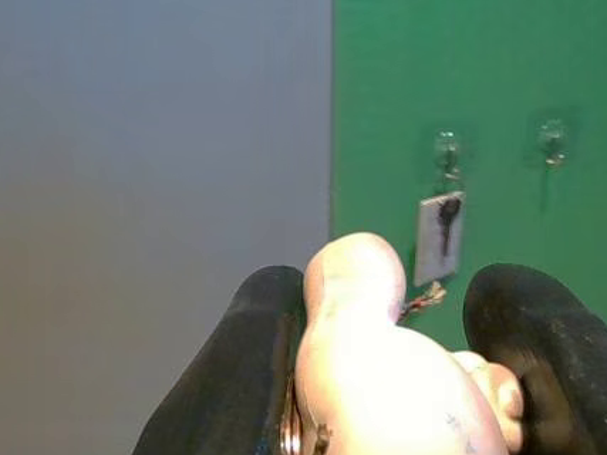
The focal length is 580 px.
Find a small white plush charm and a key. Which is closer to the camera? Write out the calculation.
Small white plush charm: at (418, 418), depth ≈ 6.1 cm
Key: at (449, 206), depth ≈ 50.0 cm
Comparison: 6.1 < 50.0
Closer to the camera: small white plush charm
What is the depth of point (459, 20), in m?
0.435
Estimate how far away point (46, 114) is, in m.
0.396
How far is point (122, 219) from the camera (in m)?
0.444
